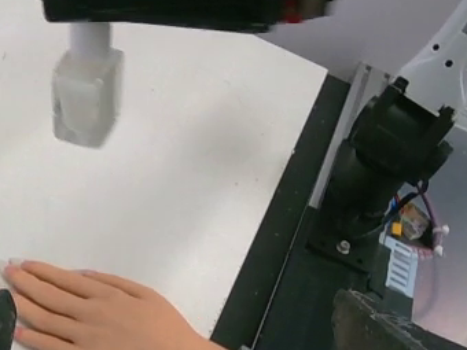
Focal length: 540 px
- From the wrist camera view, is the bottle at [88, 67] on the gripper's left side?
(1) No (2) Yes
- 2
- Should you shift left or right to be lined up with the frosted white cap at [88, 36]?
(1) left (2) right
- 1
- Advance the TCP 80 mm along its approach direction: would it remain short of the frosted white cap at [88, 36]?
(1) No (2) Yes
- 2
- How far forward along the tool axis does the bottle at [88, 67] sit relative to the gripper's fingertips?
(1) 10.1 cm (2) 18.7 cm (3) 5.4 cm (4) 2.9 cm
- 1
